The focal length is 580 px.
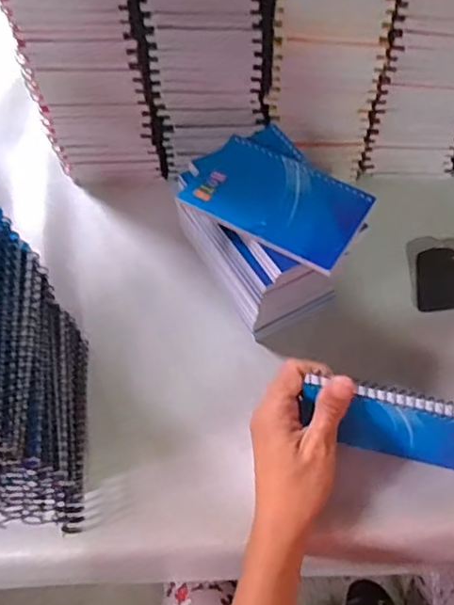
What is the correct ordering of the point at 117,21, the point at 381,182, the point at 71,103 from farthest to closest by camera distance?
the point at 381,182
the point at 71,103
the point at 117,21

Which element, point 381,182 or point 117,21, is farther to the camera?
point 381,182

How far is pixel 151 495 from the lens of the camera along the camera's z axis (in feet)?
1.431

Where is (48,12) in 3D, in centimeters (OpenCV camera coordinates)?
(-12.4, -20.8, 44.5)

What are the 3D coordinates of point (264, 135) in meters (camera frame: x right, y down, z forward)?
(0.033, -0.138, 0.483)

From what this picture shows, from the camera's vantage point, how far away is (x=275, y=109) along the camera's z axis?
20.05 inches

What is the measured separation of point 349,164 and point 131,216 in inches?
8.38

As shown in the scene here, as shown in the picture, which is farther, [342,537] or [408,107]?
[408,107]

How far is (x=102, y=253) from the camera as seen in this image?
54.3cm

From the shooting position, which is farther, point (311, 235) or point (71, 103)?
point (71, 103)

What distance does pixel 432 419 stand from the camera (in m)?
0.370

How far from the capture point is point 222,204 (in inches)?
17.51

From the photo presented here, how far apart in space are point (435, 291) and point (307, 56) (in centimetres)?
22.1

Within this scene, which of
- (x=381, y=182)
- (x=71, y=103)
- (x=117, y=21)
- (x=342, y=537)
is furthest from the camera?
(x=381, y=182)

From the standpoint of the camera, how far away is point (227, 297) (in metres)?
0.503

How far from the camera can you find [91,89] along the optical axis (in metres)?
0.495

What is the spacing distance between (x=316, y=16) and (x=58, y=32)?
0.190m

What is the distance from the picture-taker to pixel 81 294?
519 millimetres

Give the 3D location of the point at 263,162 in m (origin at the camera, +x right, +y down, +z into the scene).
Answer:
(0.031, -0.111, 0.464)

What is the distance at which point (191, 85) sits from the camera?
1.618ft

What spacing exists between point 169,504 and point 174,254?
0.707ft

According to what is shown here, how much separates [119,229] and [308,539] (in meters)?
0.320

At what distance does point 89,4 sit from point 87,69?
5.4cm
